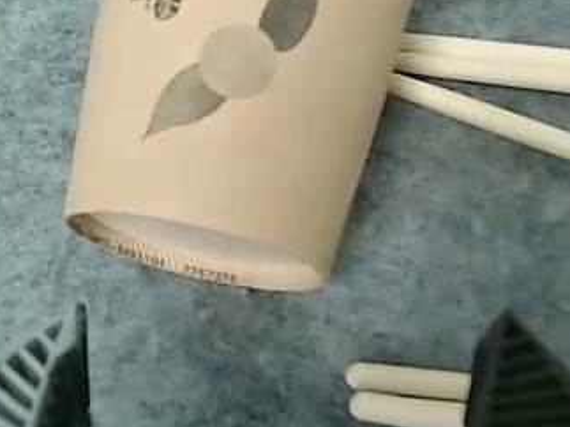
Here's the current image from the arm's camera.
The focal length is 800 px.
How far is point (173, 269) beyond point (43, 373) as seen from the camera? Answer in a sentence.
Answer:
The range offset of point (173, 269) beyond point (43, 373) is 0.057m.
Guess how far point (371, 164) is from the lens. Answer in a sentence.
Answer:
The estimated depth of point (371, 164) from the camera is 0.170m.
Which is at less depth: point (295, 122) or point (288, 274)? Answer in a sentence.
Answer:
Of point (295, 122) and point (288, 274), the one in front from the camera's view is point (295, 122).
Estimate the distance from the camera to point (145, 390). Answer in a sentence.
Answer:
The camera is separated from point (145, 390) by 0.154m.
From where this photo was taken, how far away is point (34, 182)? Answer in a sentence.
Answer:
The depth at point (34, 182) is 0.167m.
